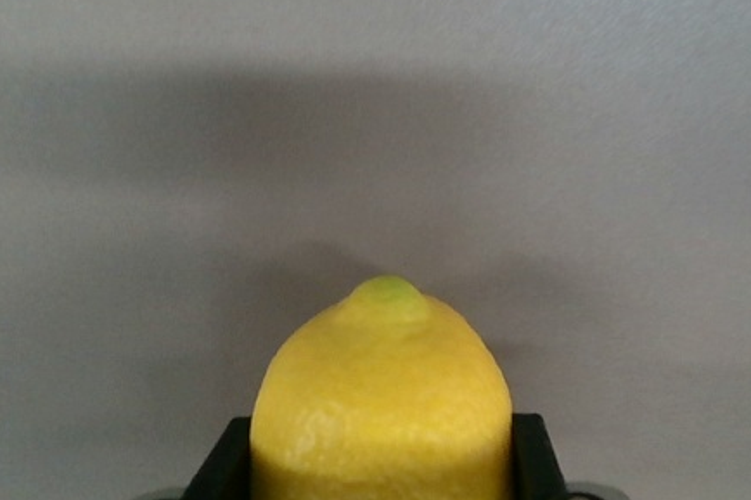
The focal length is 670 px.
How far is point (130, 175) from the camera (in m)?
0.191
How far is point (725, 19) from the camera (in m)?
0.177
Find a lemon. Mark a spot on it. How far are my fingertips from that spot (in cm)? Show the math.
Where the fingertips would meet: at (385, 445), depth ≈ 16.4 cm
Lemon: at (381, 414), depth ≈ 13.5 cm
Forward = object depth - fingertip depth = 13.5 - 16.4 = -2.9 cm
Right of the fingertips ≈ 0.1 cm
Down from the fingertips ≈ -1.7 cm
Straight-line distance = sqrt(forward^2 + right^2 + down^2) = sqrt((-2.9)^2 + 0.1^2 + (-1.7)^2) = 3.4 cm
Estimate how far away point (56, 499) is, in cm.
21.6
